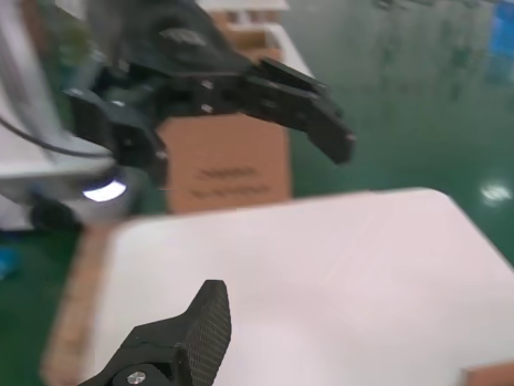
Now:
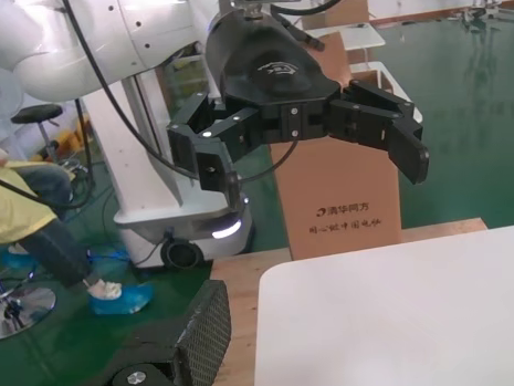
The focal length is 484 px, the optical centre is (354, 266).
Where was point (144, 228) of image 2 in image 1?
[5, 185]
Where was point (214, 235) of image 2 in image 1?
[90, 196]
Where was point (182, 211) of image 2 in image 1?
[53, 169]
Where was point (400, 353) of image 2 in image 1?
[259, 315]
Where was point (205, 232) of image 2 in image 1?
[77, 193]
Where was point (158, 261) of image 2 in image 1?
[23, 223]
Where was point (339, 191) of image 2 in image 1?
[226, 154]
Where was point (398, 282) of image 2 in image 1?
[266, 244]
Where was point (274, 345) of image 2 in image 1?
[122, 307]
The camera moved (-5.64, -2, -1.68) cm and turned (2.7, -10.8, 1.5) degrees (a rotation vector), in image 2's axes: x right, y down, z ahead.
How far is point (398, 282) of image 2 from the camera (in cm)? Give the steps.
In image 1: (266, 244)
Lens distortion: small
Without the rotation = (266, 244) rotated by (-2.7, 10.8, -1.5) degrees = (358, 268)
Disparity in x = 358 - 398 = -40 px
Pixels from centre = 358 - 354 = 4 px
Depth = (focal length * move right - pixels from centre * move ahead) / disparity = (484 * (-5.64) - 4 * (-1.68)) / (-40) = (-2729.76 - (-6.72)) / (-40) = -2723.04 / (-40) = 68.1 cm
